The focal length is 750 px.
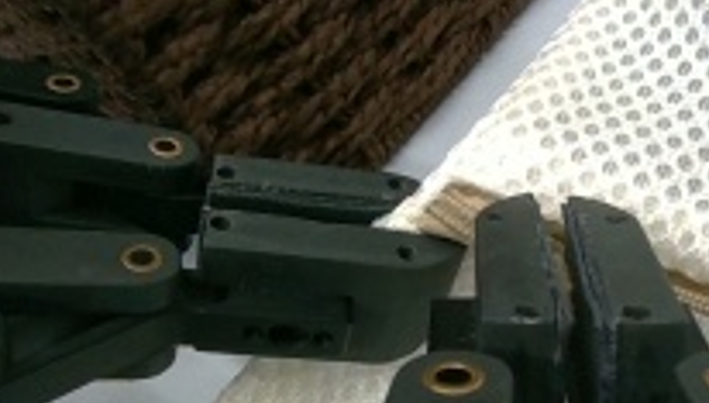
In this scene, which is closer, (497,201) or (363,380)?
(497,201)

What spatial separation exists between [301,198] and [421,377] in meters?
0.06

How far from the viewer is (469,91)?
0.20 m

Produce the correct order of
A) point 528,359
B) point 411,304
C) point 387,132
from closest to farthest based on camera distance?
point 528,359
point 411,304
point 387,132

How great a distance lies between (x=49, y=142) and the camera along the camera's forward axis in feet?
0.40

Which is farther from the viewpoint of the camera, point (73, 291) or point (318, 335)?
point (318, 335)

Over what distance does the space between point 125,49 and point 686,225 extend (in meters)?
0.11

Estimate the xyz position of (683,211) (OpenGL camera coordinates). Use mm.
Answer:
(42, -1, -90)

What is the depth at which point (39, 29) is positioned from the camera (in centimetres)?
17.3

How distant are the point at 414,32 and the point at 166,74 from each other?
0.06 meters

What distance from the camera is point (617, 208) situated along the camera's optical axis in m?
0.09

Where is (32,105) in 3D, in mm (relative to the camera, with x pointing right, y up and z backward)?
(-51, 16, -132)

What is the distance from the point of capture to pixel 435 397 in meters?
0.07

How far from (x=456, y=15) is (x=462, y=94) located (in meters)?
0.02

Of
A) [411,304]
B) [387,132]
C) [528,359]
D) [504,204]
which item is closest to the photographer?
[528,359]

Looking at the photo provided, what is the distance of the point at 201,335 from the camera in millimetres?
120

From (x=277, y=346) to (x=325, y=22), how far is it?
0.08 m

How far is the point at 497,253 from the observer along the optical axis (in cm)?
8.3

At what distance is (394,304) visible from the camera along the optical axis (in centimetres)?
11.3

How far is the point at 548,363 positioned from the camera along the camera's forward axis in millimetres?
72

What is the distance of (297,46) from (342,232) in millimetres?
66

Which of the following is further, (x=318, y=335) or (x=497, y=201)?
(x=318, y=335)

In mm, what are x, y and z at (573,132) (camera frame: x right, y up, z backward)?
(29, 9, -98)
